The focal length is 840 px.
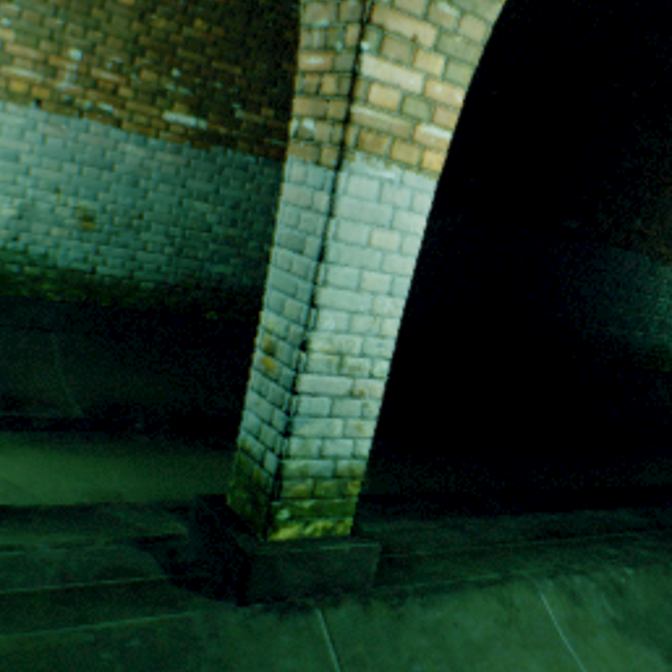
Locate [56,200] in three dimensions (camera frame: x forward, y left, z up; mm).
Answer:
(7874, 2250, 1151)

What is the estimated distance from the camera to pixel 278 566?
3598 mm

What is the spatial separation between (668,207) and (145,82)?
23.4 ft

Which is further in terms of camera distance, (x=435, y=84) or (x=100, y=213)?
(x=100, y=213)

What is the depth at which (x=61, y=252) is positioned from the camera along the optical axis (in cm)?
800

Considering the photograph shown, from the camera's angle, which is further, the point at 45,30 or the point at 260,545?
the point at 45,30

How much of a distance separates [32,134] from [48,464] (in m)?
2.98

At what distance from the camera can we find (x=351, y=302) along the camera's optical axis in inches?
140

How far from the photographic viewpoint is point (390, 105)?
3.39 meters

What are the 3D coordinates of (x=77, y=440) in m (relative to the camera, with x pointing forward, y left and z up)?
(6.72, 1.79, -0.77)

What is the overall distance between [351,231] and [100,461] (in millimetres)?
3568

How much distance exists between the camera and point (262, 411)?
12.4ft

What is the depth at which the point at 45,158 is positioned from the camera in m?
7.75

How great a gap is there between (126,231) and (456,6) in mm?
5352

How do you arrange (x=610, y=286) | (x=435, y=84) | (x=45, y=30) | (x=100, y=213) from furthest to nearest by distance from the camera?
(x=610, y=286), (x=100, y=213), (x=45, y=30), (x=435, y=84)

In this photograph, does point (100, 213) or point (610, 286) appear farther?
point (610, 286)

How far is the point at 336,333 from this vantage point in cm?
357

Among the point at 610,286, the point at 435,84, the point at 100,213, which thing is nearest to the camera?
the point at 435,84

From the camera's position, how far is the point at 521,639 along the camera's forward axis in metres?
3.91

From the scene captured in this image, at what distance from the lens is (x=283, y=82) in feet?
27.5

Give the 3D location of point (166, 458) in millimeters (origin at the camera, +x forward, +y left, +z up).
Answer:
(6633, 1168, -915)

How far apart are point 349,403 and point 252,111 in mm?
5328

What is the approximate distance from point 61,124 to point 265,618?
5477 mm
